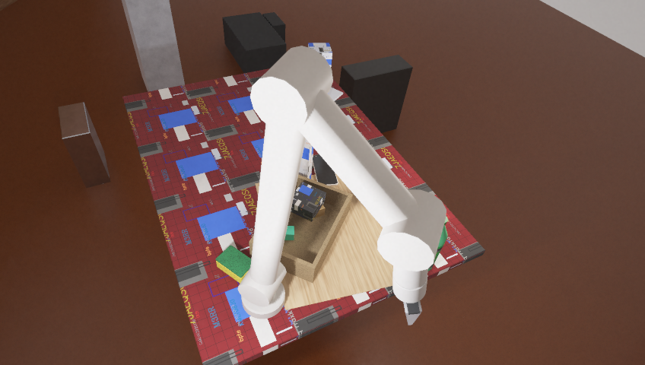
I need to know: is the phone seen at <324, 172> over 0.9 m from the camera? (Y/N)
=> Y
What's the depth of pixel <342, 77> in this frame? Report lengths in metres. A rough figure will do. Digits only.
=> 2.7
Camera distance of the sponge seen at <233, 263>? Report lengths in metres. A rough figure will do. Digits only.
=> 1.1
Range to the box seen at <307, 201>? Report lengths in metres. A rough figure will do. Digits only.
=> 1.3
From where this photo was taken, how far away is pixel <90, 263>? Report lengths in metres. A rough figure will do. Digits only.
=> 2.2
Pixel <114, 303> vs pixel <297, 103>: is the first one nearer the camera? (Y/N)
=> N
